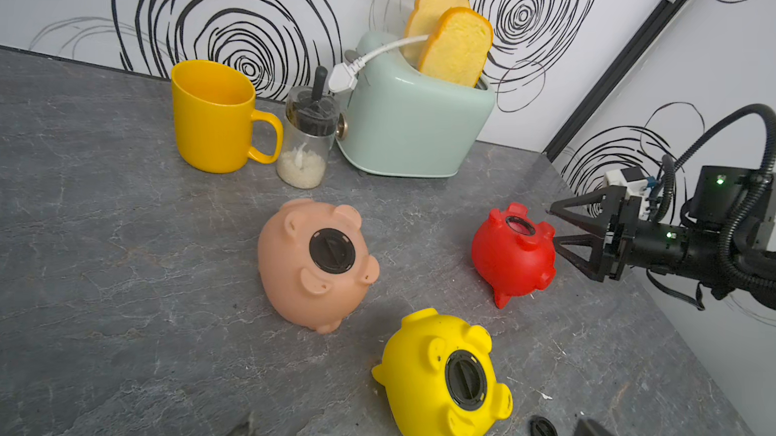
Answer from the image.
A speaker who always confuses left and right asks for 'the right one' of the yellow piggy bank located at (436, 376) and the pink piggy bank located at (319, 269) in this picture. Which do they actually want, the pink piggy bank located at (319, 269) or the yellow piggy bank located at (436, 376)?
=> The pink piggy bank.
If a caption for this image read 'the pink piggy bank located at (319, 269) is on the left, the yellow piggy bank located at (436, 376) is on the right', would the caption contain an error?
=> No.
